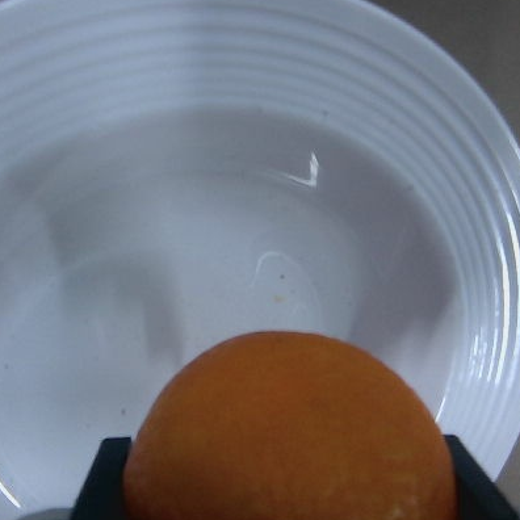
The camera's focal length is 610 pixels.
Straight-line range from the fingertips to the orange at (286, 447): 4 cm.
